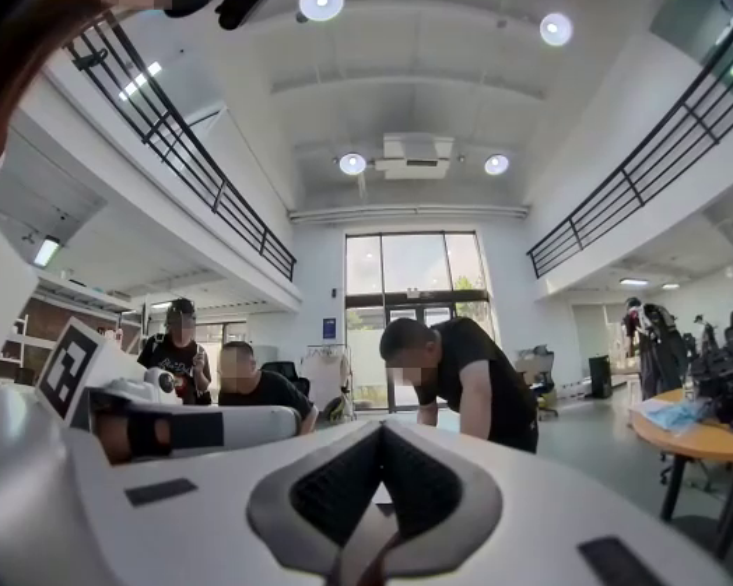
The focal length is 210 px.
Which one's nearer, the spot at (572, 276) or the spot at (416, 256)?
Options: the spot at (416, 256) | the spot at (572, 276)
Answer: the spot at (572, 276)
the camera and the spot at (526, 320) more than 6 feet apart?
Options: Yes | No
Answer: Yes
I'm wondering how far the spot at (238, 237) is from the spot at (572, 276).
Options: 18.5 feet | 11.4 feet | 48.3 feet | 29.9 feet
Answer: 18.5 feet
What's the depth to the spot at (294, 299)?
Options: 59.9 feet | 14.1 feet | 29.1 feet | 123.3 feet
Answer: 14.1 feet
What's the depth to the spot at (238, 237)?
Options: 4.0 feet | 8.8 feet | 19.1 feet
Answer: 8.8 feet
